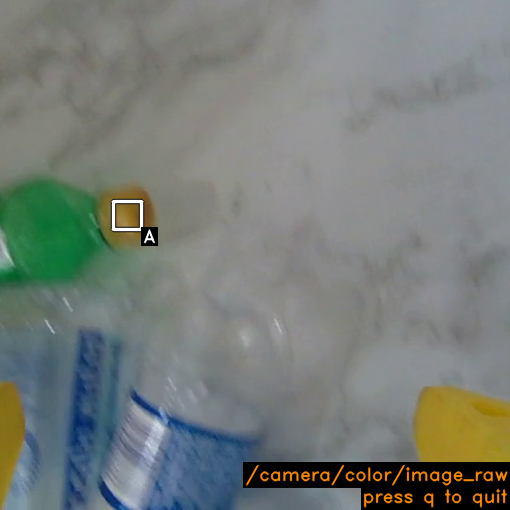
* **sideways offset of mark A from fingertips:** 2 in left
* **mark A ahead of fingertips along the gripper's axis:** 5 in
